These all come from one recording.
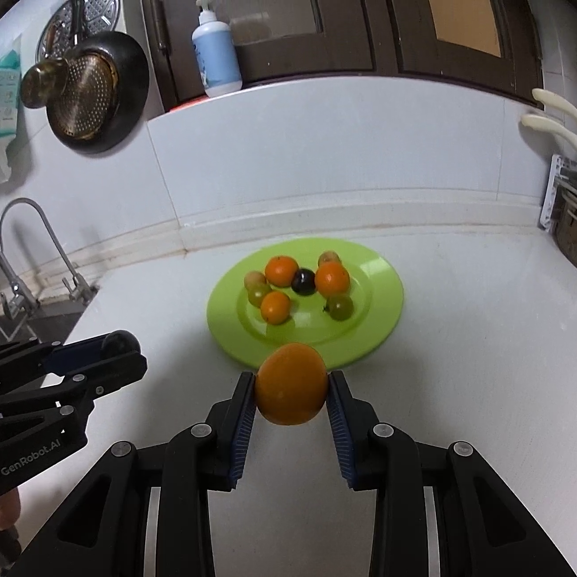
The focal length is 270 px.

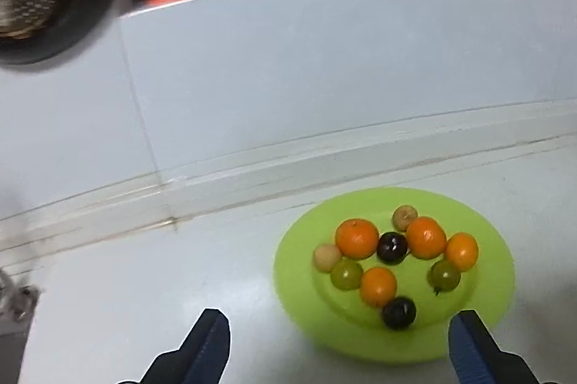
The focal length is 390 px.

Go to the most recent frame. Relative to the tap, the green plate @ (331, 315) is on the right in the image.
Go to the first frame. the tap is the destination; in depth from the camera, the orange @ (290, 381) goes farther
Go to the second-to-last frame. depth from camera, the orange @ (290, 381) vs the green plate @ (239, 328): closer
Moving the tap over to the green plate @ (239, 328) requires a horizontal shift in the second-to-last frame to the right.
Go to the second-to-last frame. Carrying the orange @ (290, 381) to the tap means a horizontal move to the left in the frame.
